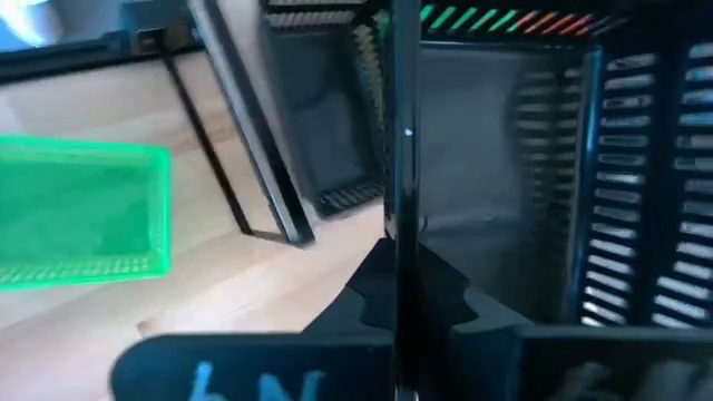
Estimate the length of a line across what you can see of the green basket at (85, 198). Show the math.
Real size ≈ 11.2 cm
Edges: (85, 143), (85, 283)
Apparent size = 283 - 143 = 140 px
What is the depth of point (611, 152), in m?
0.20
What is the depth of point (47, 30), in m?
0.31
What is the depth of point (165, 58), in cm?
36.4
